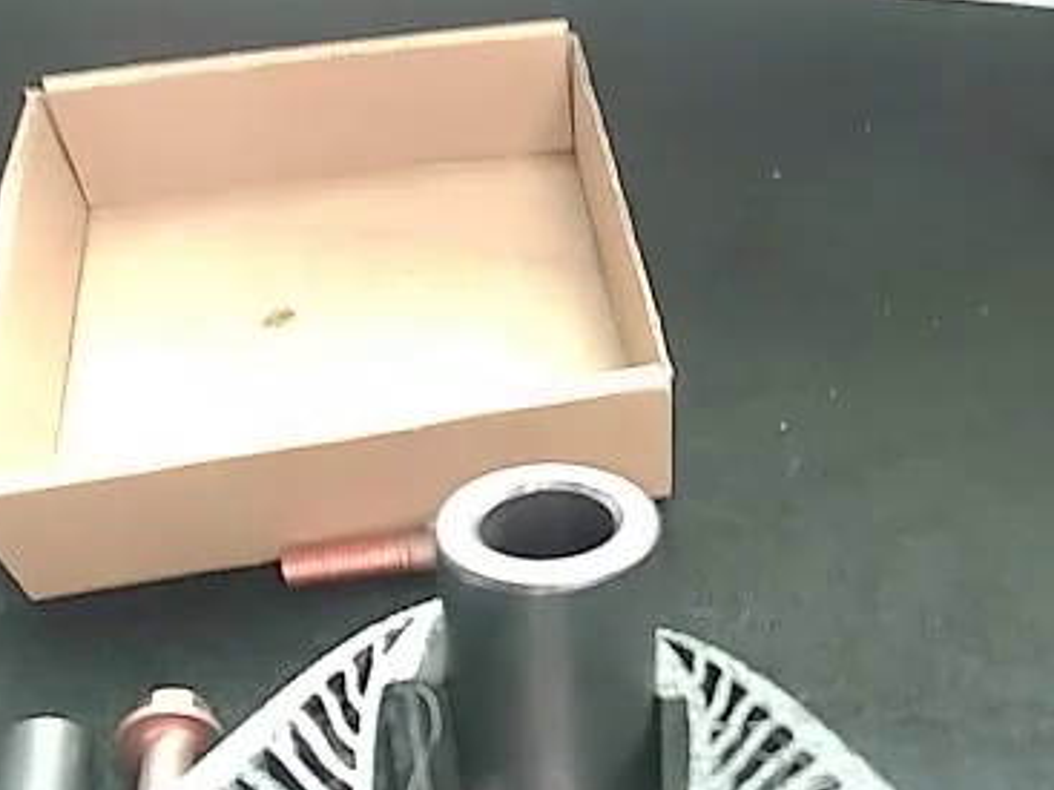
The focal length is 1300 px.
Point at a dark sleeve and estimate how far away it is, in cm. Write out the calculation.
Location: (547, 696)
Edges: (443, 683), (653, 683)
Span in the image = 653 - 443 = 210 px
Real span ≈ 1.9 cm
Distance = focal length · real span / span in the image = 1300 · 1.9 / 210 = 11.8 cm
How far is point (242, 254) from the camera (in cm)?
38.0
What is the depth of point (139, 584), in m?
0.309
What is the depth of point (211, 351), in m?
0.354
